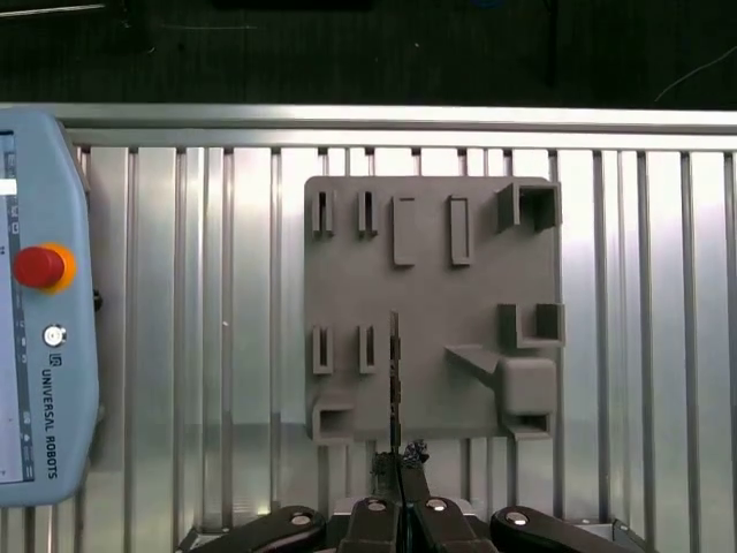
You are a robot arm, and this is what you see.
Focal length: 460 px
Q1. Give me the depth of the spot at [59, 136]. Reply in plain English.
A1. The z-distance from the camera to the spot at [59, 136] is 340 mm.

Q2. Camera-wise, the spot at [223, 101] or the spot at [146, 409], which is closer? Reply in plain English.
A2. Of the spot at [223, 101] and the spot at [146, 409], the shallower in depth is the spot at [146, 409].

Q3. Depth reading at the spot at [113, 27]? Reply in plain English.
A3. The spot at [113, 27] is at a depth of 1181 mm.

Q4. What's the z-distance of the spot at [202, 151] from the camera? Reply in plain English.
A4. The spot at [202, 151] lies at roughly 380 mm from the camera.

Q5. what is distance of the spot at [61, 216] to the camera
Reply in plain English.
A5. The z-distance from the camera to the spot at [61, 216] is 332 mm.

